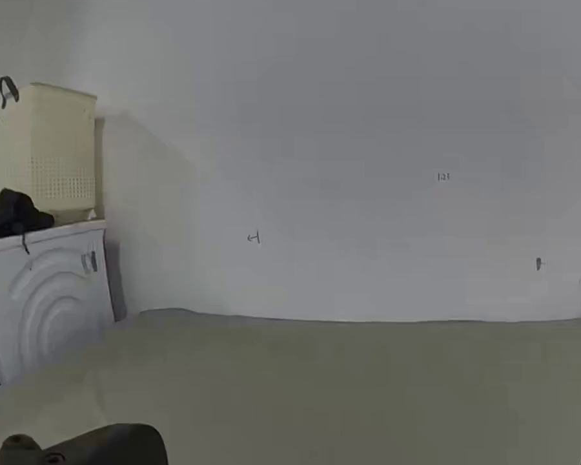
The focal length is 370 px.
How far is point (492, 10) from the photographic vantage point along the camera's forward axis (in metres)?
0.972

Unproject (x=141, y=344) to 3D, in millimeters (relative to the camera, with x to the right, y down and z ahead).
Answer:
(-441, 308, 987)

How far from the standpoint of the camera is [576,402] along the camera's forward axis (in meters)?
0.489

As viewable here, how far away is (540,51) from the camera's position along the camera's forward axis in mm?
941

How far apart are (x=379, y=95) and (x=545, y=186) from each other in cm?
62.4

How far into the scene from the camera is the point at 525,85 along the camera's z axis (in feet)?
3.188

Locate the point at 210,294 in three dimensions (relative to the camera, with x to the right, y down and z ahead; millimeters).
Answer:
(-304, 224, 1356)

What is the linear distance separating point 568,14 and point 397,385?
1.346m

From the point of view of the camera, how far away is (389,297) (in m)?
1.162

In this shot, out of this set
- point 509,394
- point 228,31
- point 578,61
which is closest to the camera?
point 509,394

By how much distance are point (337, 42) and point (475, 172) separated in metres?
0.634

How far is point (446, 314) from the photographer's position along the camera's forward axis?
1.111 meters

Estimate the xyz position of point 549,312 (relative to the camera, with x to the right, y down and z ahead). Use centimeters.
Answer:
(87.2, 26.7, 100.6)

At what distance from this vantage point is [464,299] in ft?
3.578

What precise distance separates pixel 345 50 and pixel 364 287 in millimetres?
802

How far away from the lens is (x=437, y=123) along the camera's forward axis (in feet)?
3.519

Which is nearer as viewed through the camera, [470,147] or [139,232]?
[470,147]

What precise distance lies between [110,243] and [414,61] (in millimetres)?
1363

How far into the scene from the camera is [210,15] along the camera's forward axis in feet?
4.144

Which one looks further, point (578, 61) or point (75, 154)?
point (75, 154)

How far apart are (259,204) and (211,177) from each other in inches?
8.28

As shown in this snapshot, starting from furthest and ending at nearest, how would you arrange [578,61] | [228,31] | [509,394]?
[228,31] > [578,61] > [509,394]

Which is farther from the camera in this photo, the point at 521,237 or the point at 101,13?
the point at 101,13
